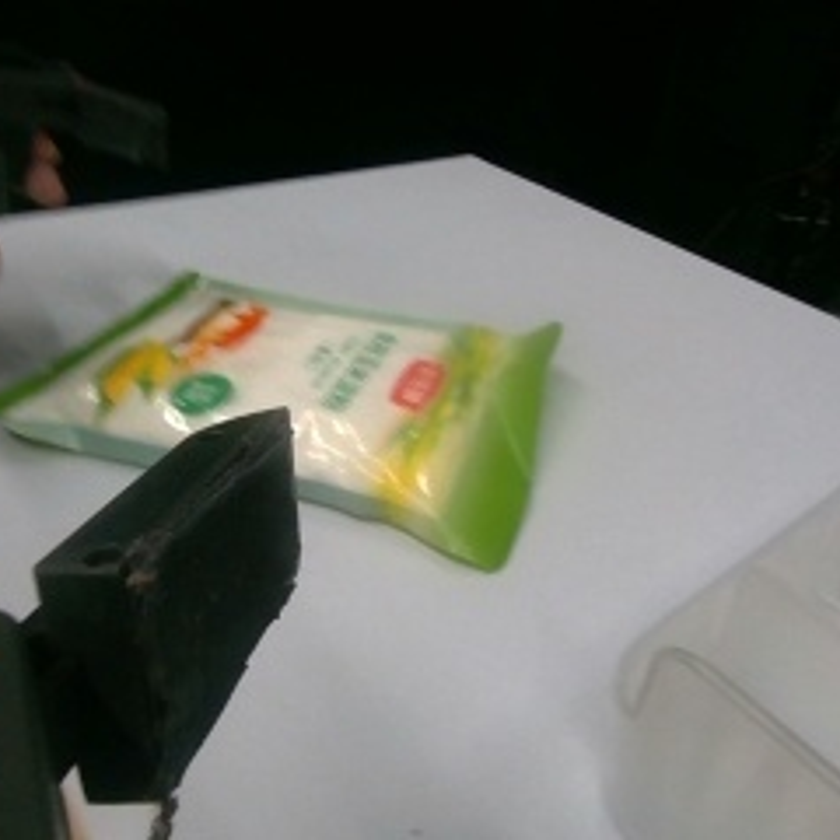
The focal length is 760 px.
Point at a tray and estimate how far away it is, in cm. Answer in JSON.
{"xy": [792, 698], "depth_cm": 24.2}
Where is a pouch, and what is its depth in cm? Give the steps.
Location: (306, 397)
Opposite edges: (53, 366), (536, 450)
Apparent size = sqrt((536 - 53)^2 + (450 - 366)^2) = 490 px
True size ≈ 22.1 cm
Distance from the camera = focal length * true size / apparent size = 760 * 22.1 / 490 = 34.3 cm
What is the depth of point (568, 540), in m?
0.31
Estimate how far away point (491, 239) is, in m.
0.58
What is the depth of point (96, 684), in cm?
6.7
